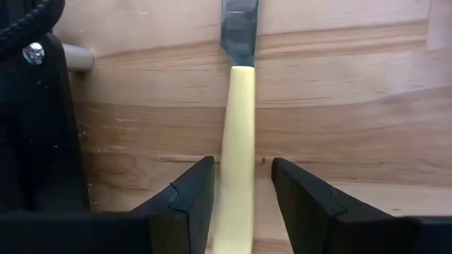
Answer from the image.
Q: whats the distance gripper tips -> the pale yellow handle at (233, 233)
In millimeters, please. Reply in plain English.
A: The pale yellow handle at (233, 233) is located 32 mm from the end effector's fingertips.
